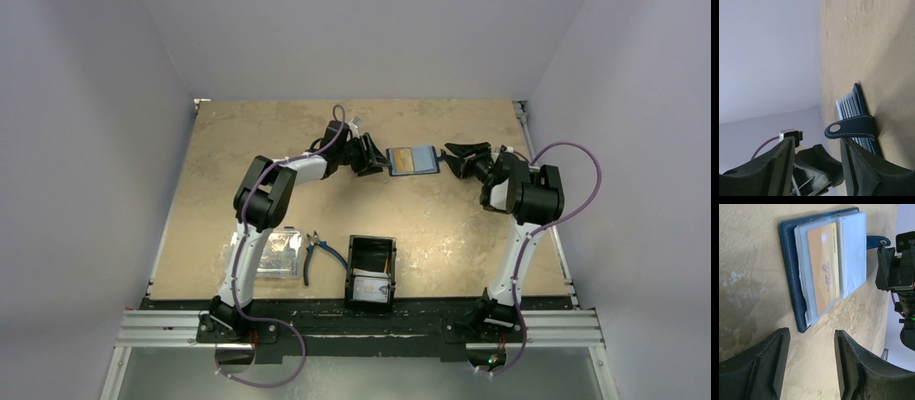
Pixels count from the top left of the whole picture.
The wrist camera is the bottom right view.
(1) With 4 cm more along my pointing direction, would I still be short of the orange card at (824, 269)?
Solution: Yes
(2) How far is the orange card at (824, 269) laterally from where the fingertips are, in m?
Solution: 0.012 m right
